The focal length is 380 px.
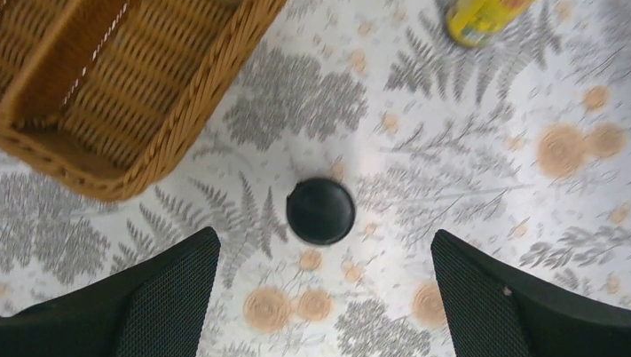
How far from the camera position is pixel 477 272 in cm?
10.4

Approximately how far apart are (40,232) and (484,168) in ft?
1.254

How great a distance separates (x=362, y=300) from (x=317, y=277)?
0.044 meters

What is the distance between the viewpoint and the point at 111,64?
1.038ft

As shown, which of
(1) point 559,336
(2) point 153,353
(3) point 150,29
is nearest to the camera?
(1) point 559,336

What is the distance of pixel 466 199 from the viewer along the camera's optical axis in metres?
0.325

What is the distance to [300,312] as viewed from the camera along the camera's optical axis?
0.328 m

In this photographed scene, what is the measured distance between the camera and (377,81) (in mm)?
324

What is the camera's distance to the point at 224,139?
0.326m

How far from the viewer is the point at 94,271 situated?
0.328 metres

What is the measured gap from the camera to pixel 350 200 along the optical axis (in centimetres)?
22.1

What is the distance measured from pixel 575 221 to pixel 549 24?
0.173 metres

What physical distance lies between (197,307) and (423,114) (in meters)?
0.257

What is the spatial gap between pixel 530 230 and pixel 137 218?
1.116 ft

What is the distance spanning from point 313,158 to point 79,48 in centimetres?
19.3

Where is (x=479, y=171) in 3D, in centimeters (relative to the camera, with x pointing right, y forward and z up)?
(14.3, 32.4, 0.6)

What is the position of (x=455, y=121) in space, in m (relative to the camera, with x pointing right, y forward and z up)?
(0.121, 0.324, 0.049)

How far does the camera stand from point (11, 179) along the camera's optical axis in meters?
0.327

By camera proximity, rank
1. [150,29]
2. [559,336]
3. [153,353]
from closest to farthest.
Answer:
1. [559,336]
2. [153,353]
3. [150,29]

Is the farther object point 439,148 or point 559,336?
point 439,148

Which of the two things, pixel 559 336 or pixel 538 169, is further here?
pixel 538 169

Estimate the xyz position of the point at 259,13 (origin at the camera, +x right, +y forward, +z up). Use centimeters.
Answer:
(-3.8, 26.3, 11.2)

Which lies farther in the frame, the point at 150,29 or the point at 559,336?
the point at 150,29
